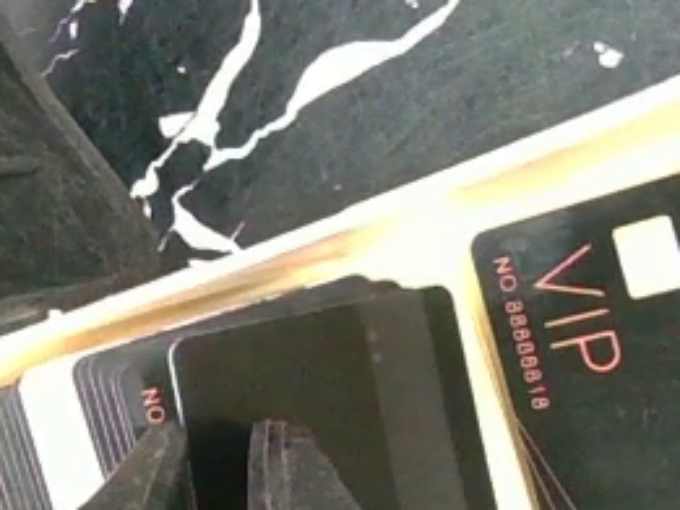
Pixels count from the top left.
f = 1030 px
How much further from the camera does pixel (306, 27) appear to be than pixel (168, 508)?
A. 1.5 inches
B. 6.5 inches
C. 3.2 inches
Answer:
C.
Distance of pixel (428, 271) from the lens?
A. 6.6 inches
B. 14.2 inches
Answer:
A.
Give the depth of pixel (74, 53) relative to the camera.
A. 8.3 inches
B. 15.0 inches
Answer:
A.
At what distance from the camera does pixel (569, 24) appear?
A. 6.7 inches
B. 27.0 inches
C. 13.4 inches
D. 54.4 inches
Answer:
A.
